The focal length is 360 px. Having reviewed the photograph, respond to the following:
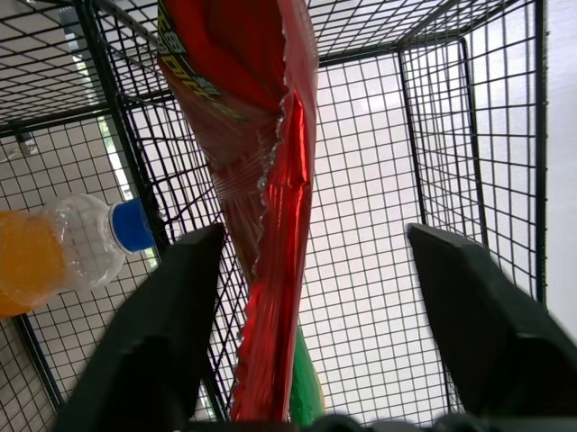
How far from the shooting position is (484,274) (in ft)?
0.24

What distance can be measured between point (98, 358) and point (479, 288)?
0.07 m

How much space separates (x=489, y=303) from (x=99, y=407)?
7.1 centimetres

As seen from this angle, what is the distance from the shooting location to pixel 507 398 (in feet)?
0.23

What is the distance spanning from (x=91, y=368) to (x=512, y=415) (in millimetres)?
80

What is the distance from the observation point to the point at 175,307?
0.07m

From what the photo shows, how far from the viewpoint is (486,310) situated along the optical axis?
0.07m

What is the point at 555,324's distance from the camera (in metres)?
0.07

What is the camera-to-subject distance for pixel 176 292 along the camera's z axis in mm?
70

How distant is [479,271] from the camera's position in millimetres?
73

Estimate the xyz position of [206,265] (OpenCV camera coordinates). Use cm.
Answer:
(-2.1, 1.2, 8.9)

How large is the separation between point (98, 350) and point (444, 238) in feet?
0.26

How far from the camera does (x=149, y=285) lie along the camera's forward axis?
0.07 metres

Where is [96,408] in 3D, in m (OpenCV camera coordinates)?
(-0.030, 0.030, 0.054)

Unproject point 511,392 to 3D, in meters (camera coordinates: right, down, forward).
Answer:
(0.043, 0.034, 0.068)

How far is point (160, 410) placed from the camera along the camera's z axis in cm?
6.7
